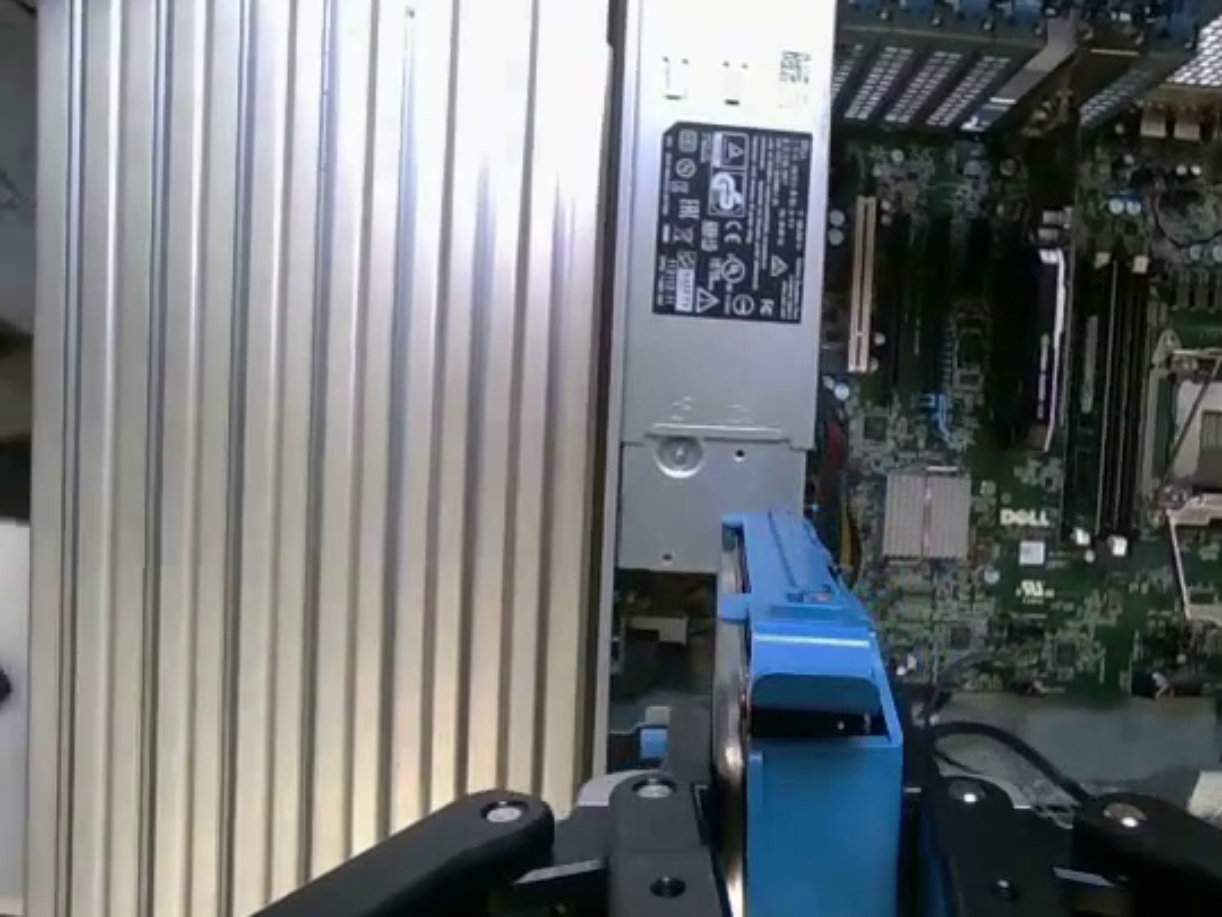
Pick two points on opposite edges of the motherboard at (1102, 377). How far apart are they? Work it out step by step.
Actual size ≈ 29.2 cm
Edges: (1081, 695), (1119, 124)
Size in the image = √((1119 - 1081)² + (695 - 124)²) = 572 px
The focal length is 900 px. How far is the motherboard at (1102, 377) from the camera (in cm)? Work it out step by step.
Distance = focal length × actual size / size in the image = 900 × 29.2 / 572 = 45.9 cm
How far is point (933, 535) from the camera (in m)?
0.45
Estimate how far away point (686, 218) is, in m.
0.30
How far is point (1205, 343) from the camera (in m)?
0.46
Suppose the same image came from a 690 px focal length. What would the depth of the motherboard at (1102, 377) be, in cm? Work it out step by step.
Distance = focal length × actual size / size in the image = 690 × 29.2 / 572 = 35.2 cm
